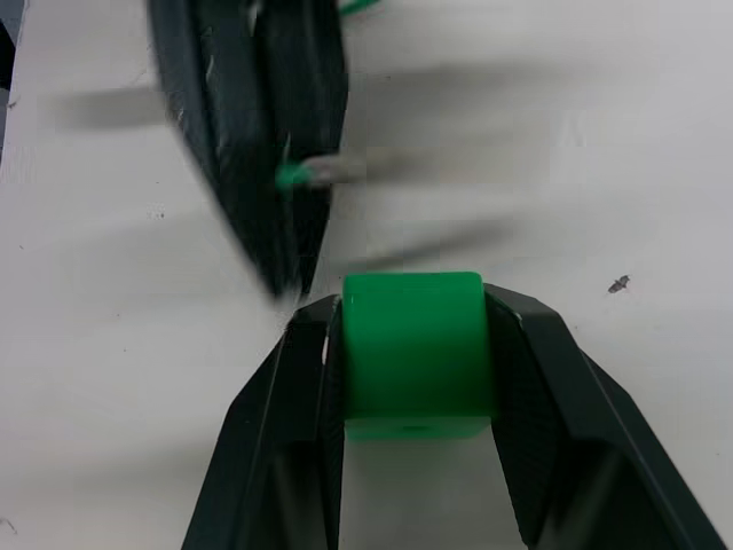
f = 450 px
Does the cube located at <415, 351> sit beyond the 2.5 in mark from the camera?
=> yes
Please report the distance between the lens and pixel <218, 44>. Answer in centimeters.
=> I'd say 7.4 cm.
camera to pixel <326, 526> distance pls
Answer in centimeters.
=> Somewhere near 6.6 cm.
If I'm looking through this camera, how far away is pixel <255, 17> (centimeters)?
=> About 7.5 cm.
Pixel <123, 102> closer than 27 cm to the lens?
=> yes
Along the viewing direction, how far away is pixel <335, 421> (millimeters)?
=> About 69 mm.
